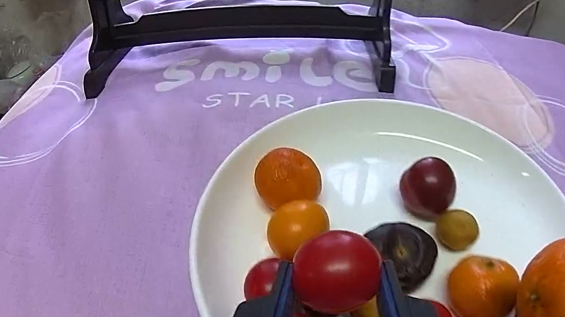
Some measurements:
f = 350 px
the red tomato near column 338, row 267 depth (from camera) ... 11 centimeters
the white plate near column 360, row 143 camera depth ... 27 centimeters
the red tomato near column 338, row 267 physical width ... 3 centimeters
